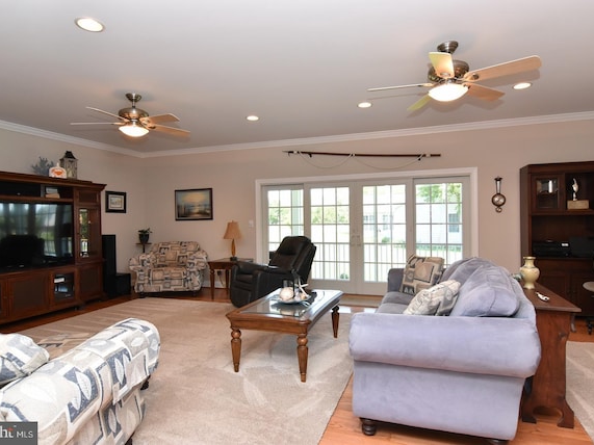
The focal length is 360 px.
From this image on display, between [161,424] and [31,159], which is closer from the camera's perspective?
[161,424]

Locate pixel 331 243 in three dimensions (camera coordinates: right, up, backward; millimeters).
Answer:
(565, -350, -5868)

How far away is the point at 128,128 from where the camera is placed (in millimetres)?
3653

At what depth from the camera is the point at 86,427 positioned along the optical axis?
5.32ft

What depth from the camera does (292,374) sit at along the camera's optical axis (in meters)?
2.85

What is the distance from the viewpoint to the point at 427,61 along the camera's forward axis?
9.76 feet

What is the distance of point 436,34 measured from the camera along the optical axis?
8.31 ft

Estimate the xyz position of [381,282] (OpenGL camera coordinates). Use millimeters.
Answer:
(1325, -939, -5615)

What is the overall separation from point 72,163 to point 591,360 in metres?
6.53

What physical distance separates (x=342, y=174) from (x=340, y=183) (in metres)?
0.17

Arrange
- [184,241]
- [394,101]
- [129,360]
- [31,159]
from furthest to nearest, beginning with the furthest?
[184,241]
[31,159]
[394,101]
[129,360]

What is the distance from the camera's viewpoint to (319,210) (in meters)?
5.92

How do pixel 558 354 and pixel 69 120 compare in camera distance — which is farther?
pixel 69 120

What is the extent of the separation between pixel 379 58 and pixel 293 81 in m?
0.83

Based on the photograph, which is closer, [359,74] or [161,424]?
[161,424]

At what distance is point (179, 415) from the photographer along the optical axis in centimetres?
231

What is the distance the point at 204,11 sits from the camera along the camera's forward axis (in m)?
2.23

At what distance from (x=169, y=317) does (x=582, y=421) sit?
4.14 meters

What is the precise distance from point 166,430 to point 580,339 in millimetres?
3942

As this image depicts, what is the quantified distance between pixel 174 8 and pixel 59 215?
12.9 ft

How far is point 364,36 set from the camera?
8.40ft

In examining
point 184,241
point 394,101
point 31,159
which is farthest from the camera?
point 184,241

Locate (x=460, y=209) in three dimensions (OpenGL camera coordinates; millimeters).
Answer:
(2378, 189, -5200)
